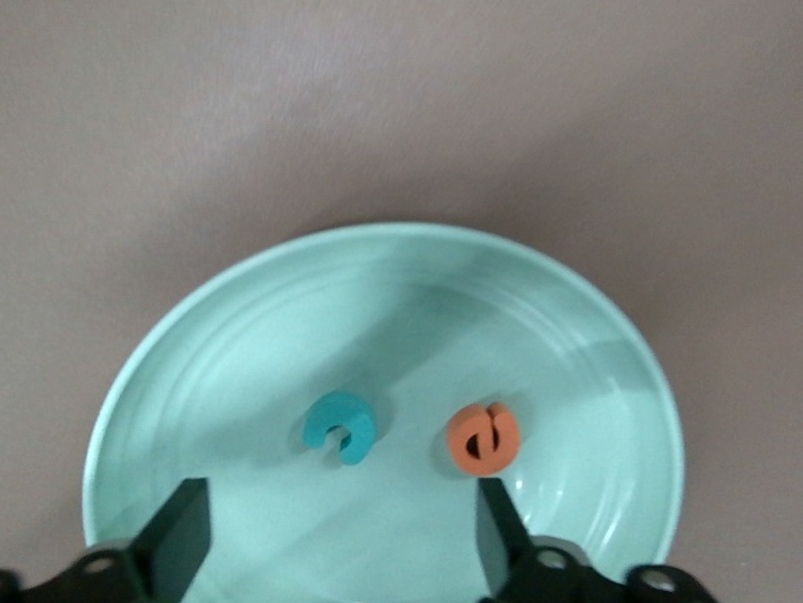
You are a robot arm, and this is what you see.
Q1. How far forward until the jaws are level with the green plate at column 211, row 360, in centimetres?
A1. ~1 cm.

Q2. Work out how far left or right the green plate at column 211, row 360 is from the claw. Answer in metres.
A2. 0.04 m to the left.

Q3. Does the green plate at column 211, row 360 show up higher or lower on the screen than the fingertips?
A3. Higher.

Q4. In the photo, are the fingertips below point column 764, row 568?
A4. No.

